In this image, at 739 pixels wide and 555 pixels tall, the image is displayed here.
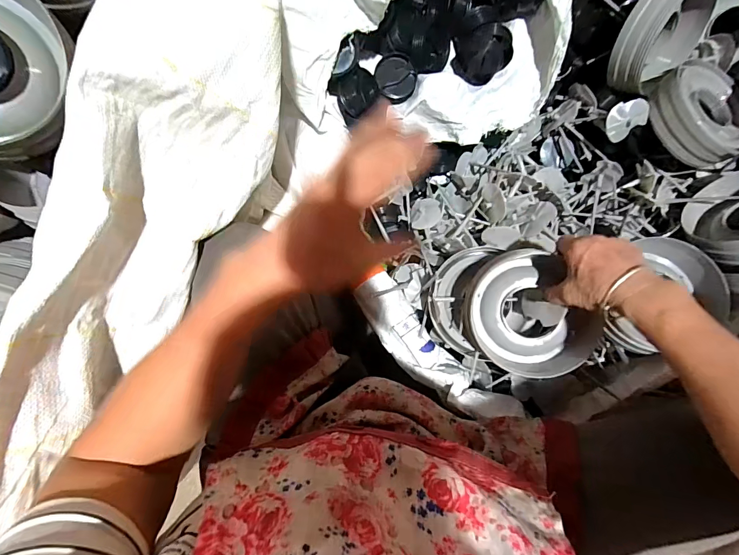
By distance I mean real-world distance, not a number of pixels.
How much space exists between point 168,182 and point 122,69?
9.3 cm

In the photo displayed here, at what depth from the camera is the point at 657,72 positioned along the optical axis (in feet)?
2.058

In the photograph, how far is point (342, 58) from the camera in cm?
52.6

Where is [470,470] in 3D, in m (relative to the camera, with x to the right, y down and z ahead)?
(0.071, 0.136, 0.262)

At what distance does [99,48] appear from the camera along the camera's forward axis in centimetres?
26.0

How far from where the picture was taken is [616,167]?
597mm

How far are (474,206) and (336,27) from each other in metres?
0.324

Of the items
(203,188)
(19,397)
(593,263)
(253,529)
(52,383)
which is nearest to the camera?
(253,529)

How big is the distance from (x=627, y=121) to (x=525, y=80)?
16.9 centimetres

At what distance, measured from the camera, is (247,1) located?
0.294 meters

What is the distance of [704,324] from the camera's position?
0.316 metres

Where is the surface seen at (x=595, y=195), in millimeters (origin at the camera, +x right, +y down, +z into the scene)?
(376, -136, 616)

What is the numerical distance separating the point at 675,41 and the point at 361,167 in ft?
2.313

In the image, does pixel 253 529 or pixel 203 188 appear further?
pixel 203 188

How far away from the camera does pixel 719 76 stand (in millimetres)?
598

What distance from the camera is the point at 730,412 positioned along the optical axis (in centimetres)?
27.9

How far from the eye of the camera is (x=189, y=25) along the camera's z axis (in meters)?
0.279

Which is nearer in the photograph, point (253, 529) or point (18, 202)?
point (253, 529)

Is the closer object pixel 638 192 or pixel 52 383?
pixel 52 383

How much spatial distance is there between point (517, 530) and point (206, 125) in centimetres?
37.9

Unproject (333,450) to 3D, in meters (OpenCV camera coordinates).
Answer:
(-0.025, 0.119, 0.255)

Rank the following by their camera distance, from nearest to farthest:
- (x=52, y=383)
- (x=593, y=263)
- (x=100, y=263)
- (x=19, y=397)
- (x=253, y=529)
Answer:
(x=253, y=529), (x=19, y=397), (x=52, y=383), (x=100, y=263), (x=593, y=263)

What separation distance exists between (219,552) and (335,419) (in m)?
0.227
